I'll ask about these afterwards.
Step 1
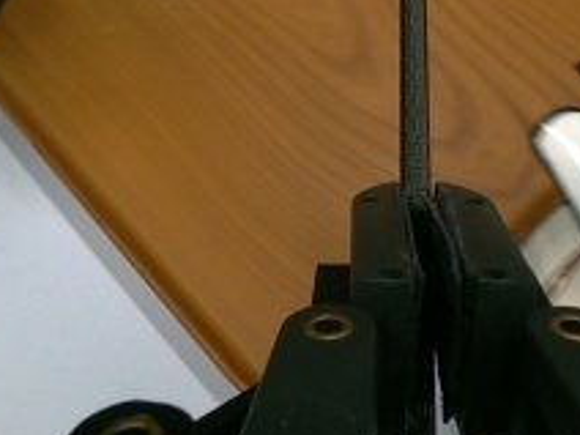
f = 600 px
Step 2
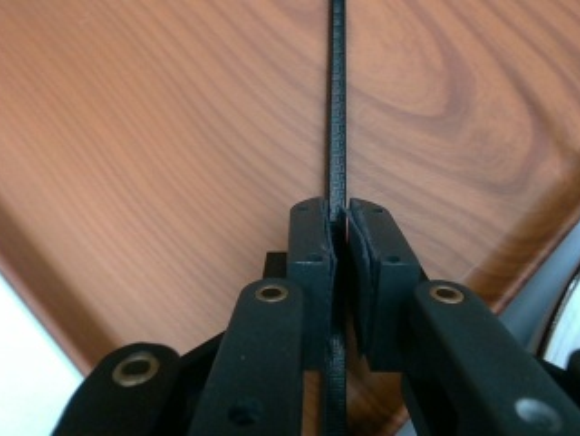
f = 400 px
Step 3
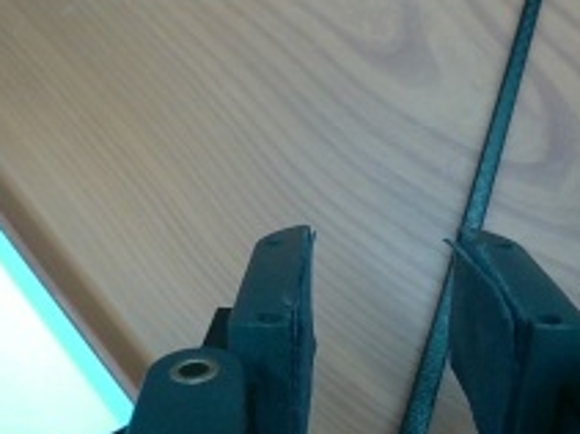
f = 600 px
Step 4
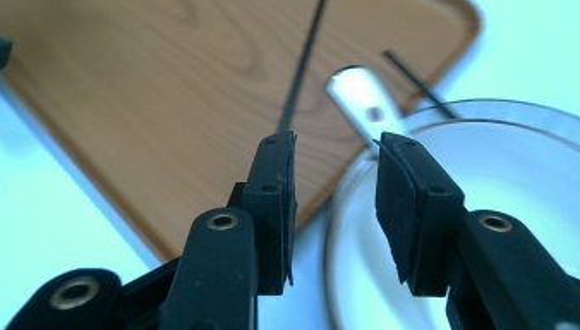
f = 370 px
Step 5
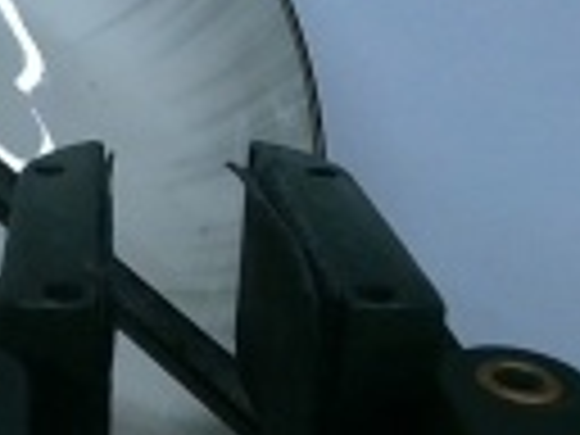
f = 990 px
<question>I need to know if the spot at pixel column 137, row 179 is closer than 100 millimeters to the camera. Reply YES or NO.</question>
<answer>NO</answer>
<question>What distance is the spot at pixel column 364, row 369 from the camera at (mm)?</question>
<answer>78</answer>
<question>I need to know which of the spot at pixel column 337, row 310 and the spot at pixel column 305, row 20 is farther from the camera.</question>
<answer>spot at pixel column 305, row 20</answer>
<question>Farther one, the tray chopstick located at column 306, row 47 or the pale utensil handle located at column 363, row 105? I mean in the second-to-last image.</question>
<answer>tray chopstick</answer>
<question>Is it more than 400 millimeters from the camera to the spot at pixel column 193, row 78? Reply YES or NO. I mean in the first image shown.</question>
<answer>NO</answer>
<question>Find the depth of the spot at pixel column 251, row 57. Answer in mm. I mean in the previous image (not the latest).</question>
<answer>258</answer>
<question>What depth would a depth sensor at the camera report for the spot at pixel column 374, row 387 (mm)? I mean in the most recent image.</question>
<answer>78</answer>
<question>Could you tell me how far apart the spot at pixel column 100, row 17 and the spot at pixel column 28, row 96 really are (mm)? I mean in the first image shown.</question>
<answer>46</answer>
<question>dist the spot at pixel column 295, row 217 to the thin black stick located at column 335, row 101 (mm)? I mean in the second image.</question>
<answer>51</answer>
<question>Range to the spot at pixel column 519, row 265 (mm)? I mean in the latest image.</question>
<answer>183</answer>
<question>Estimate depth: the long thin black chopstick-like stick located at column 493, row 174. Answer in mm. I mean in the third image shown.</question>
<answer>163</answer>
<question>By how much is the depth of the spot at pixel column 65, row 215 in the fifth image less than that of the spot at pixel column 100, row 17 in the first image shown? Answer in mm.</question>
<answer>179</answer>
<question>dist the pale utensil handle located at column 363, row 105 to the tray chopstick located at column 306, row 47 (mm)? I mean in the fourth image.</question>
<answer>142</answer>
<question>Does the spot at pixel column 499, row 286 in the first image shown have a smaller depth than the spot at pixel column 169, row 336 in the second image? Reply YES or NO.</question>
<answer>YES</answer>
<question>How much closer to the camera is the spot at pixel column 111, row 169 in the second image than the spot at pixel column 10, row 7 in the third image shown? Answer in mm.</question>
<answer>84</answer>
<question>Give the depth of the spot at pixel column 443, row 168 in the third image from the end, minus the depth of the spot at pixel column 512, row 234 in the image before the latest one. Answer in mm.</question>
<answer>102</answer>
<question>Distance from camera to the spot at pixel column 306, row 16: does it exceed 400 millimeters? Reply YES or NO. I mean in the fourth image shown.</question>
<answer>NO</answer>
